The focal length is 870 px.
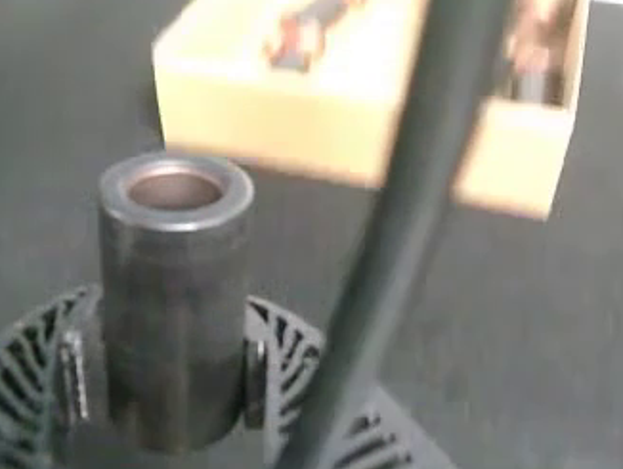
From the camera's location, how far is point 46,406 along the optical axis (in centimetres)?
10.2

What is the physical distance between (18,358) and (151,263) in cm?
2.2

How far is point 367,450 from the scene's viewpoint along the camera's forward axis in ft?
0.32

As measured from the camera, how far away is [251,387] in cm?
12.5

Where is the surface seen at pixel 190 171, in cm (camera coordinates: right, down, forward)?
(-1.7, -0.9, 11.9)

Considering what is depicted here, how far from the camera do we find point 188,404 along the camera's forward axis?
119 mm

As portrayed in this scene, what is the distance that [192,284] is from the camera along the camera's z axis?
108mm

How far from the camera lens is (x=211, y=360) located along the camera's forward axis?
0.383 feet

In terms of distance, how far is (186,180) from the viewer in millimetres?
119

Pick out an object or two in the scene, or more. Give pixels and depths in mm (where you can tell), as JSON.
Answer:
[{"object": "black cable", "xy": [427, 171]}, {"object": "cardboard box", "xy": [236, 92]}, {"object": "dark sleeve", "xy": [174, 293], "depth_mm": 108}]

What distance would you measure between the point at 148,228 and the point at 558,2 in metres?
0.34

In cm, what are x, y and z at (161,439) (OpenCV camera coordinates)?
(-2.1, 2.9, 12.2)

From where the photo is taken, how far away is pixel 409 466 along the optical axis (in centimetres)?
9.7
